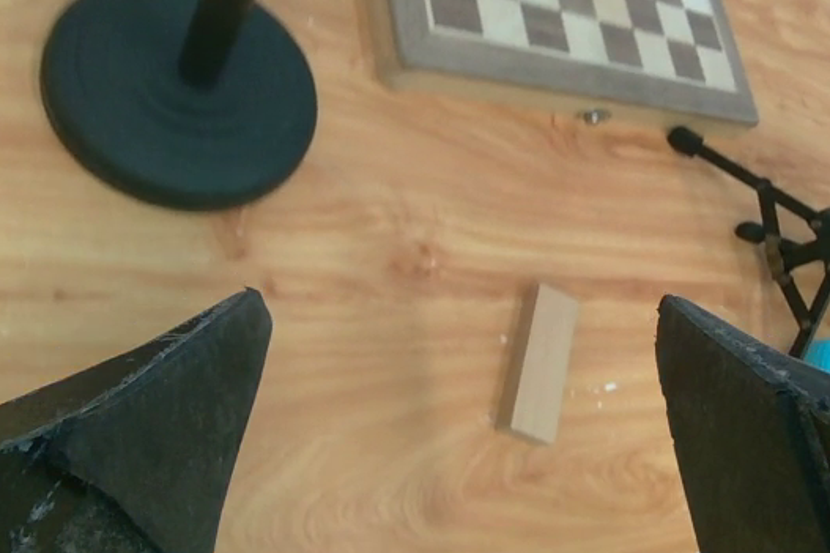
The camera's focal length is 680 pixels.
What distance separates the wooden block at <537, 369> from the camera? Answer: Somewhere near 32.5cm.
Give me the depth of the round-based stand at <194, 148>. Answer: It's 27.1cm away.
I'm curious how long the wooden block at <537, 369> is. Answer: Around 7.5cm, longest side.
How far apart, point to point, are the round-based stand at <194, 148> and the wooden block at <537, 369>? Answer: About 18.2cm, straight-line.
